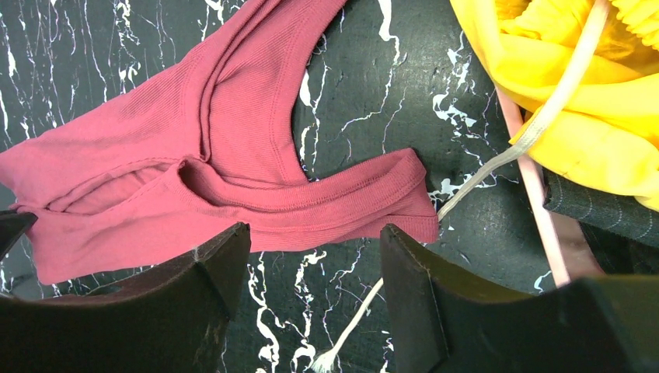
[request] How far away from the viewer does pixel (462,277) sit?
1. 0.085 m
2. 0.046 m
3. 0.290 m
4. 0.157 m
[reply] 1.
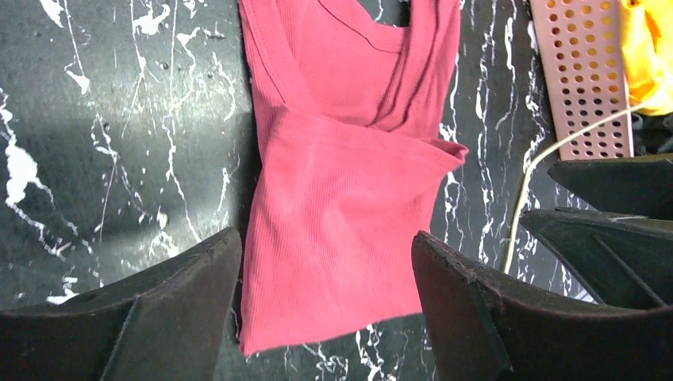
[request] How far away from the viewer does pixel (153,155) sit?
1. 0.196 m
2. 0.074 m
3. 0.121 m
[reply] 1.
